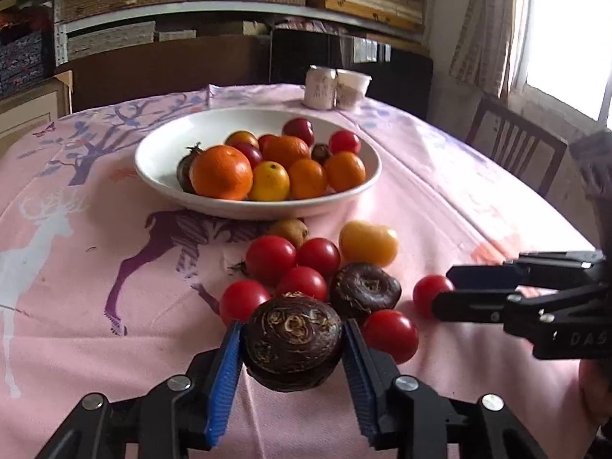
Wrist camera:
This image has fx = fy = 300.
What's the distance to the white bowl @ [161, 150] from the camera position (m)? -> I'd say 0.289 metres.
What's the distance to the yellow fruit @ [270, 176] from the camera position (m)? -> I'd say 0.224 metres.
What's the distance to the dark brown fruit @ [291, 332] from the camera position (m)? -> I'd say 0.107 metres.
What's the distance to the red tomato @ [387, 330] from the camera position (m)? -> I'd say 0.143 metres.
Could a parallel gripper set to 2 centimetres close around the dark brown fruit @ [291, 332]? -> No.
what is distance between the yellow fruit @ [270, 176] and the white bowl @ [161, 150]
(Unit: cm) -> The distance is about 15.3 centimetres.
